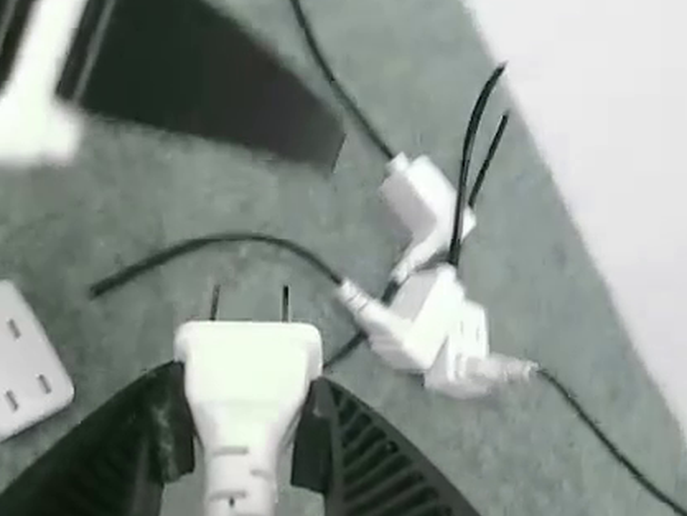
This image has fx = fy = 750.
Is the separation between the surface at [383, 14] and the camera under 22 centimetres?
No.
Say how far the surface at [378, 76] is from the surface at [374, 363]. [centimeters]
17.9 centimetres.
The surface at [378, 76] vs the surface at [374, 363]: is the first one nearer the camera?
No.
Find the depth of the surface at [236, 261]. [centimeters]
34.7 centimetres.
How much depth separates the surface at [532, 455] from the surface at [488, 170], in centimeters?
6.4 centimetres.
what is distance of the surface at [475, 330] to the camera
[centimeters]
39.4 centimetres.
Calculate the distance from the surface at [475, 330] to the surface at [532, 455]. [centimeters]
8.7 centimetres.
